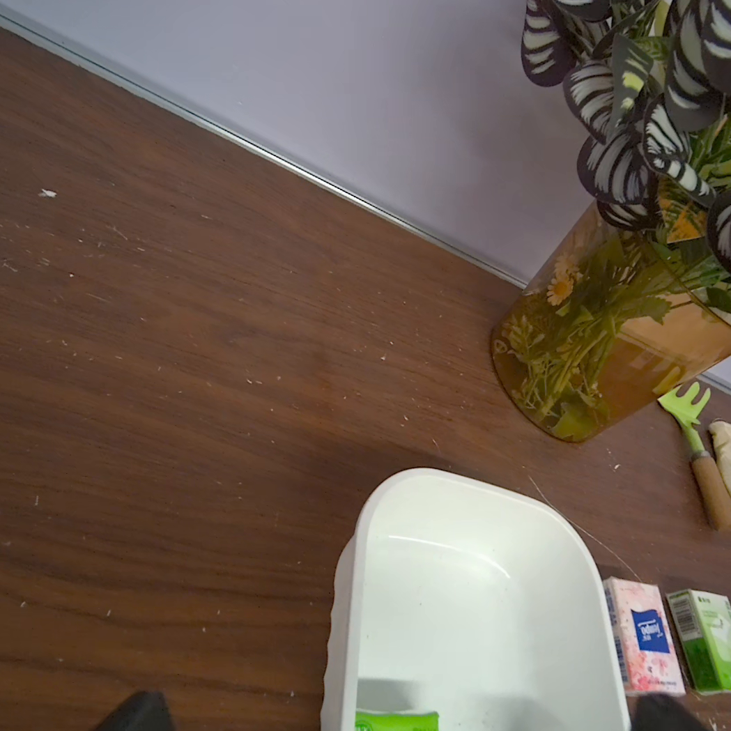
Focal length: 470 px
Question: How far do the arm's fingertips sit from the white storage box at pixel [469, 608]?
Answer: 9.0 inches

